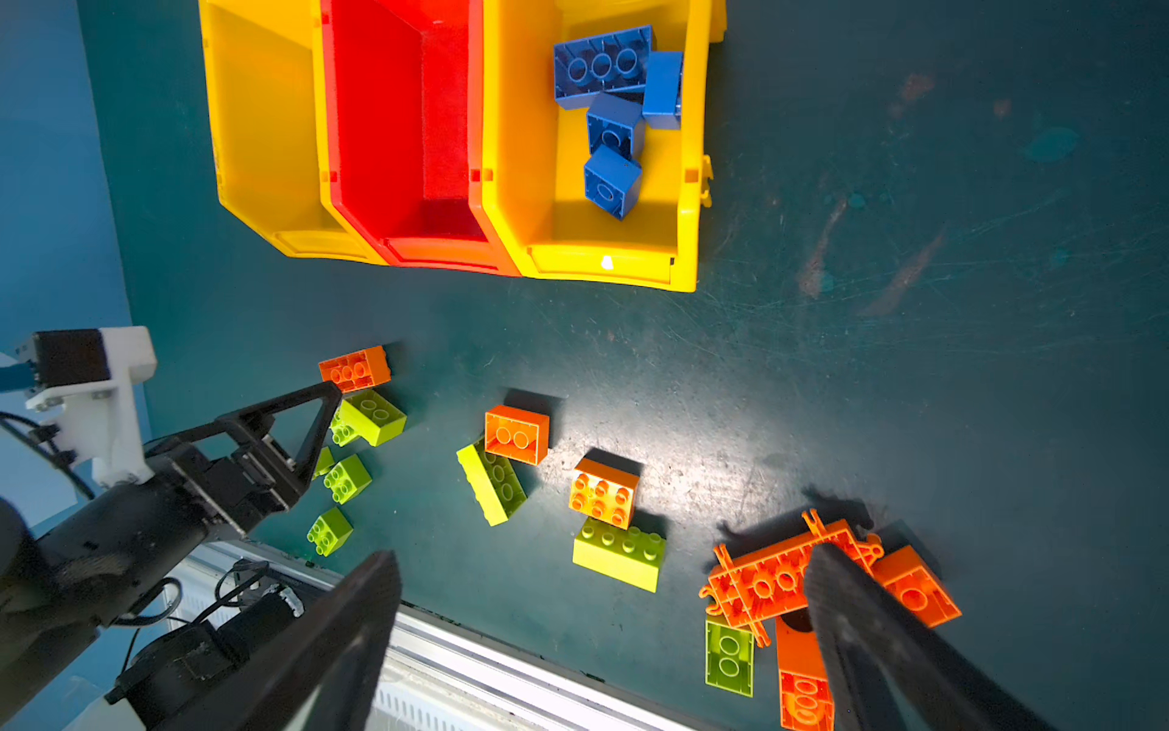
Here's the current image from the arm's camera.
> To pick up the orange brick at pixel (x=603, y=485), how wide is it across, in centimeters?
4.7 centimeters.
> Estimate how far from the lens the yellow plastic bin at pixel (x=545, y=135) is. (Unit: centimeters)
27.4 centimeters.
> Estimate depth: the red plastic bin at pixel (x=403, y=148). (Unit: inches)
12.3 inches.
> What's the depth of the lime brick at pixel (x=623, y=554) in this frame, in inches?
11.5 inches.
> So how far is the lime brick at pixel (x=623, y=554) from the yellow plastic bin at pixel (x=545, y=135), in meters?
0.277 meters.
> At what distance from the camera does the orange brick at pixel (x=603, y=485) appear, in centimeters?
30.3 centimeters.
